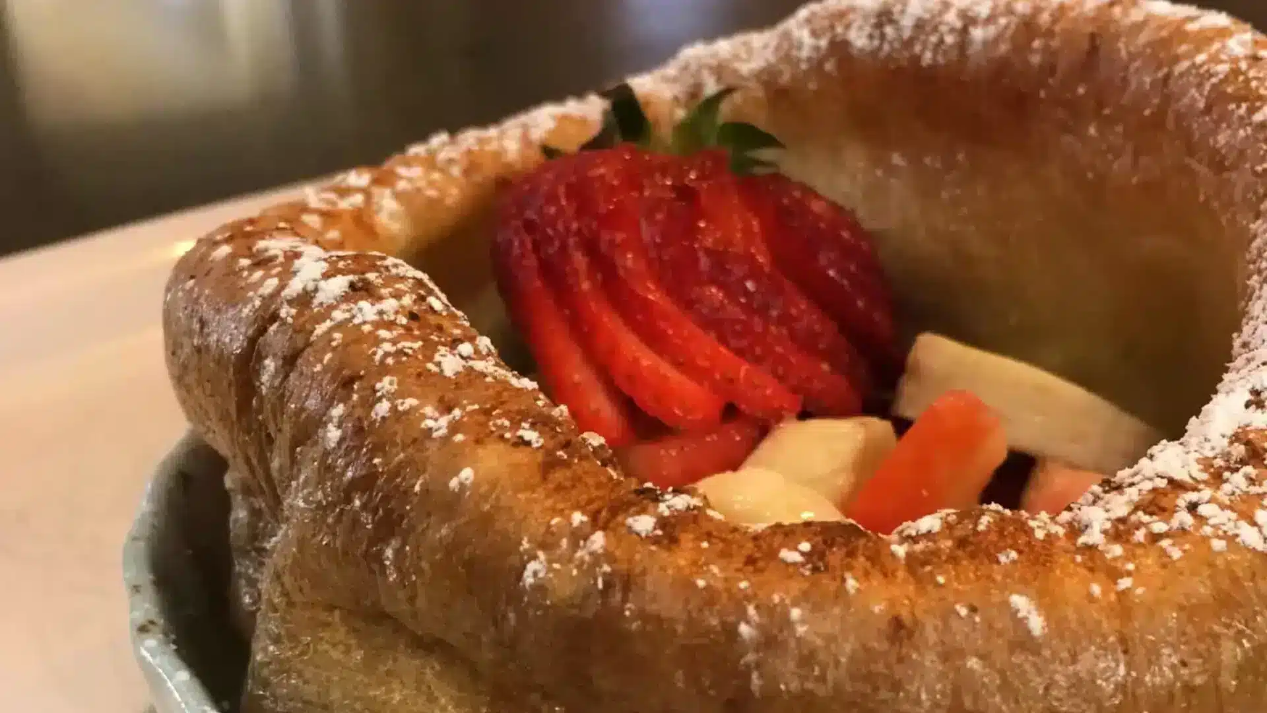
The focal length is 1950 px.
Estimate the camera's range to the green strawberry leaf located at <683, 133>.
21.3 centimetres

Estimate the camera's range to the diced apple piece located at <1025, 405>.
19.8 centimetres

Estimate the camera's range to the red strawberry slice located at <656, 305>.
19.2 centimetres

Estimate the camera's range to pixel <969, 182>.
22.3 centimetres

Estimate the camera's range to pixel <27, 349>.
26.3 centimetres

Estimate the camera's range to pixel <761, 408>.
19.1 centimetres

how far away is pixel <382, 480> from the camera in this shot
15.7 centimetres

